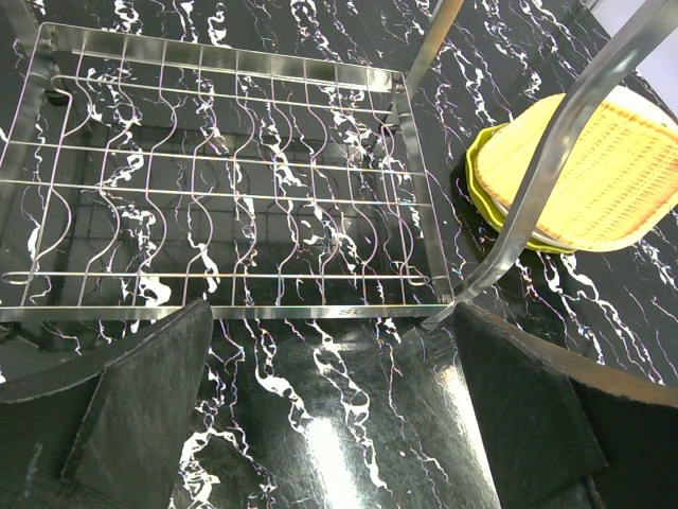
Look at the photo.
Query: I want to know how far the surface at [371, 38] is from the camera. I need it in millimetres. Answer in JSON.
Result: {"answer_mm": 604}
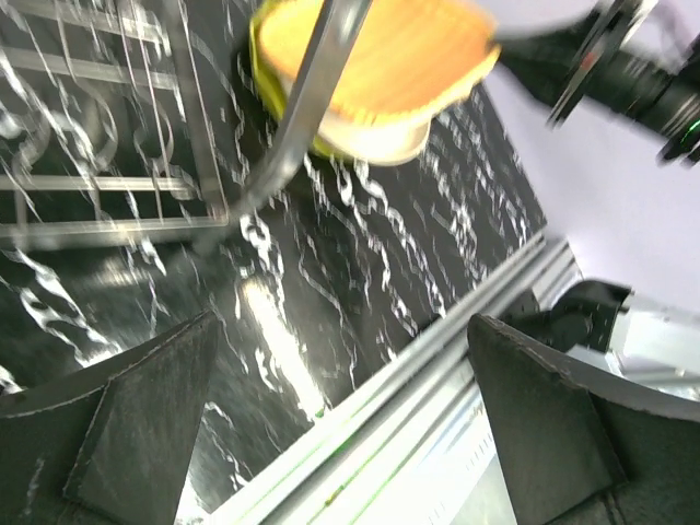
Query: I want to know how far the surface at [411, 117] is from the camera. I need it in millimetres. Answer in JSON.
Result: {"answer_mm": 342}
